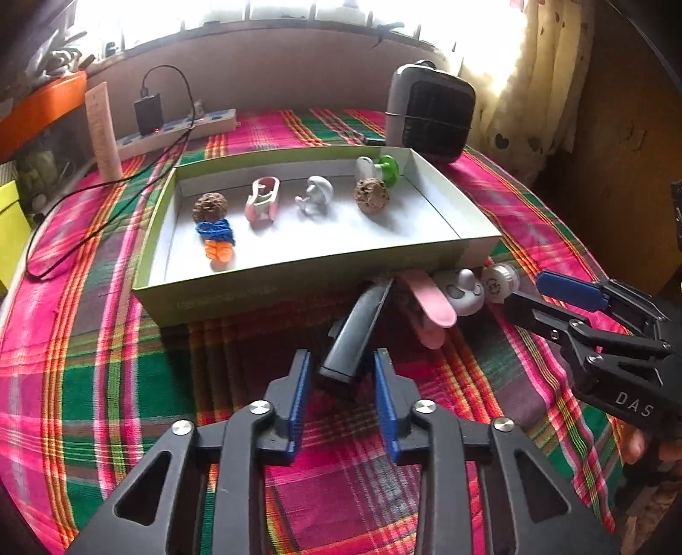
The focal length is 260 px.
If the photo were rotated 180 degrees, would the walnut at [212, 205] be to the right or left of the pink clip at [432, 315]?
right
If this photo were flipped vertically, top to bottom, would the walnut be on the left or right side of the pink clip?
left
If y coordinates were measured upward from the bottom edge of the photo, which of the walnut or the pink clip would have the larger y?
the walnut
